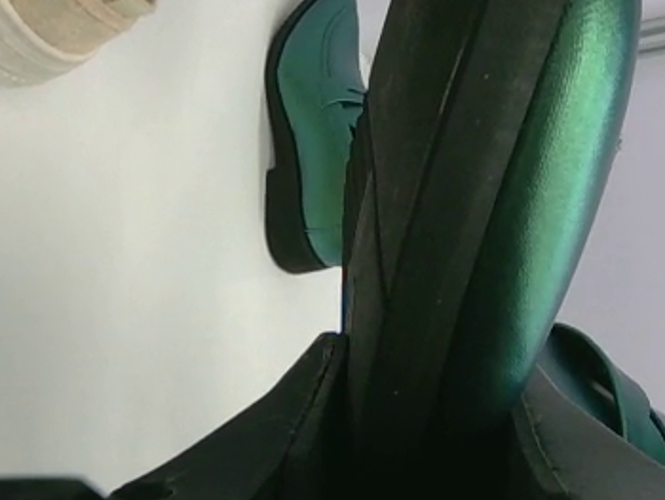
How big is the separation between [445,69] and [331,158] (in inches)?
21.86

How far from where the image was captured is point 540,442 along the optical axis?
8.6 cm

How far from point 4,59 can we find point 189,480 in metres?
0.33

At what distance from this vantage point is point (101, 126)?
1.571 ft

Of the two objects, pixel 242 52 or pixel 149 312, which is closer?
pixel 149 312

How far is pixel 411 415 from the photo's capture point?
0.10 metres

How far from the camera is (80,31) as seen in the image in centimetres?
35.1

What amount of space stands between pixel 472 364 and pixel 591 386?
3.74 inches

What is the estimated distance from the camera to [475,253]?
8.7 cm

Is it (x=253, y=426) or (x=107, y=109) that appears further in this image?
(x=107, y=109)

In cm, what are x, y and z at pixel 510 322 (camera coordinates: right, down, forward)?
(2.2, 0.9, 9.0)

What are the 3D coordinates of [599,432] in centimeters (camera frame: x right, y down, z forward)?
(3.3, 2.3, 8.8)

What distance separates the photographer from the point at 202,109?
0.58 metres

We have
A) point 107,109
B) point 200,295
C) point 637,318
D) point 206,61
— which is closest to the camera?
point 107,109

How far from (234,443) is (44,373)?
358 mm

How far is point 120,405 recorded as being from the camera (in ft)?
1.52

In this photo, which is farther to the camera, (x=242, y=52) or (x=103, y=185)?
(x=242, y=52)

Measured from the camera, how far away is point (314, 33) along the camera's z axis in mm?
694

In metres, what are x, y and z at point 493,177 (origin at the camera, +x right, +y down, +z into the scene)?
(0.019, -0.008, 0.085)

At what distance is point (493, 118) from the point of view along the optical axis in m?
0.08

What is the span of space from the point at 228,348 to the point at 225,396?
0.117ft

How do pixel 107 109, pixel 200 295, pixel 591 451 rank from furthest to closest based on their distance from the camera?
pixel 200 295 > pixel 107 109 > pixel 591 451

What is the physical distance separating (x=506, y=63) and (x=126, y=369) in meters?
0.43
